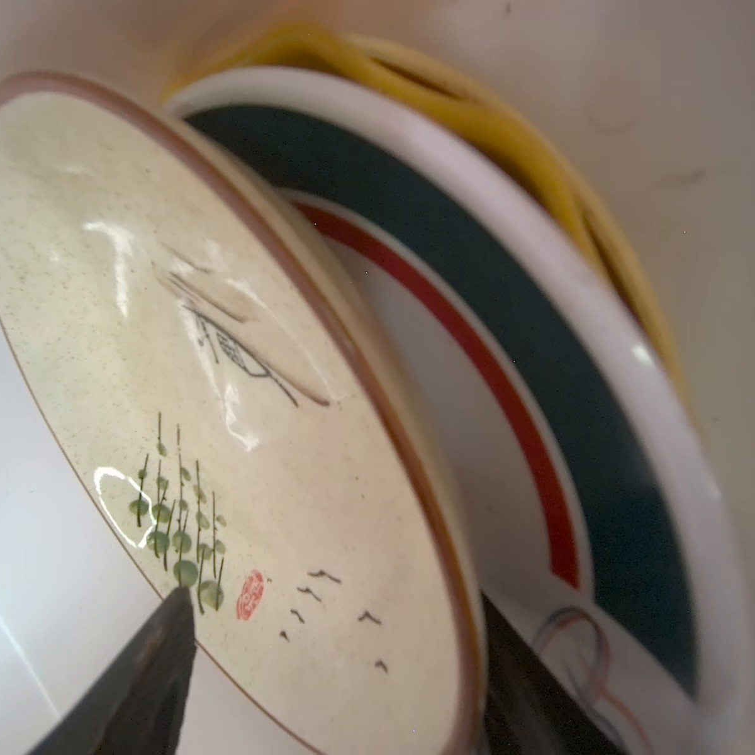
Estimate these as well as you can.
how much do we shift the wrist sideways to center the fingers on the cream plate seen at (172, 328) 42 millimeters to the left
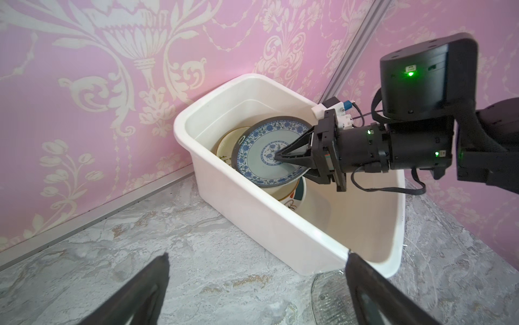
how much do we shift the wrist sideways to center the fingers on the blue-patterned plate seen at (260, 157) 10 millimeters to the right
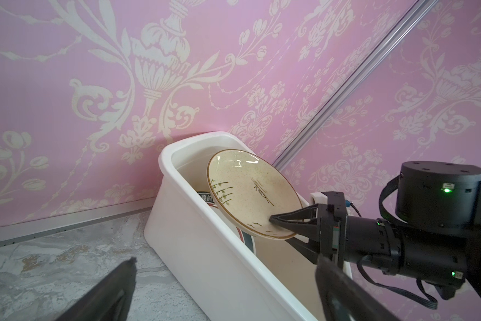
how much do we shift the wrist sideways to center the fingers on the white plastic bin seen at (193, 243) 45 millimeters to the left
